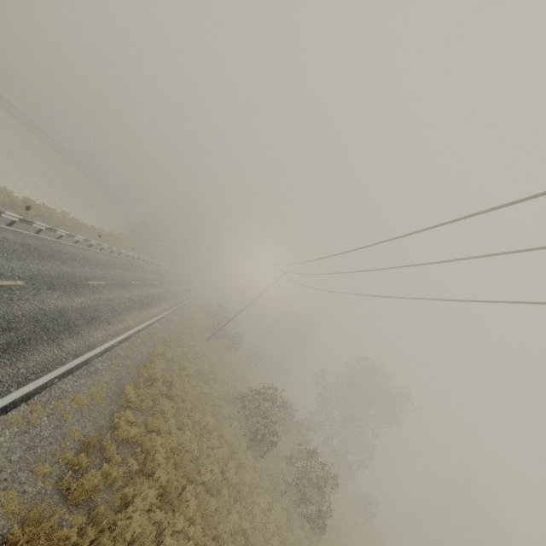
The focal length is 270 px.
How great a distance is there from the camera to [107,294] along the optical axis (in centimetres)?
1630

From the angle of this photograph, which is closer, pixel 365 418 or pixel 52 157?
pixel 365 418

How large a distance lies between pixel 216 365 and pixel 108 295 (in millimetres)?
12896

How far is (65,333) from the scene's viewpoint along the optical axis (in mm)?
10164

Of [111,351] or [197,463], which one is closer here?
[197,463]

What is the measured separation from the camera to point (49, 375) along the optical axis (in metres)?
8.14

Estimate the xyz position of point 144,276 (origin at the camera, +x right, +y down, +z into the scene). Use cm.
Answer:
(-1343, 40, 2856)

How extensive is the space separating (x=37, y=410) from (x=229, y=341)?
97.1ft

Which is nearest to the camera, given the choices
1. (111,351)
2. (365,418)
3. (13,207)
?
(111,351)

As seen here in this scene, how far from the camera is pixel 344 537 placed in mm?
18375

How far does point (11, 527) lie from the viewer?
496cm

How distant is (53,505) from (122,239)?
32092mm

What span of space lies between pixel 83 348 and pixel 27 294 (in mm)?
2736

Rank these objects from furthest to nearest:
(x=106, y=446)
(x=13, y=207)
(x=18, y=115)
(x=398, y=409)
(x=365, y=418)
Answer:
(x=18, y=115)
(x=398, y=409)
(x=365, y=418)
(x=13, y=207)
(x=106, y=446)

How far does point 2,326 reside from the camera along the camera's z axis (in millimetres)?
7918

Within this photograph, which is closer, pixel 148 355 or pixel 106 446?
pixel 106 446

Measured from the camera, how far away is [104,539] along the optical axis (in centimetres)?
586
